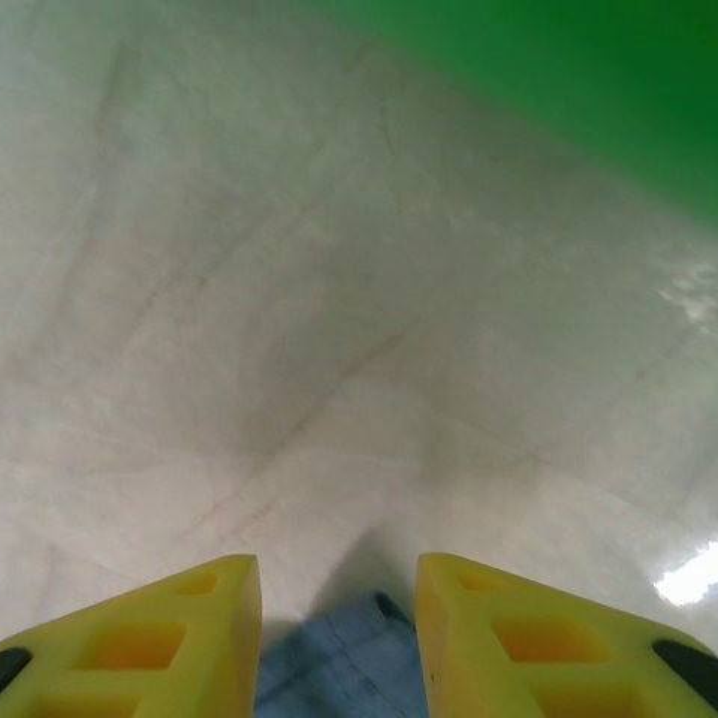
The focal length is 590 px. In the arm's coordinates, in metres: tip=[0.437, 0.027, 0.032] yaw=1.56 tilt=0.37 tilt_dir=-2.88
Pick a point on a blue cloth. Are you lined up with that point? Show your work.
Blue cloth: pixel (350, 661)
Where the gripper would land: (347, 537)
Gap right in the picture ≈ 0.001 m
Gap up in the picture ≈ -0.022 m
Picture right, in the arm's axes = (cos(yaw), sin(yaw)) = (cos(1.56), sin(1.56)) = (0.011, 1.000)
Picture up, in the arm's axes = (-sin(yaw), cos(yaw)) = (-1.000, 0.011)
Move = gap right * picture right + gap up * picture up = 0.001 * (0.011, 1.000) + (-0.022) * (-1.000, 0.011) = (0.022, 0.001) m
New position = tip + move = (0.437, 0.027) + (0.022, 0.001) = (0.459, 0.028) m
Length of the move = sqrt(0.022^2 + 0.001^2) = 0.022 m
Lined up (within 0.02 m)? 0.022 >= 0.02, so no
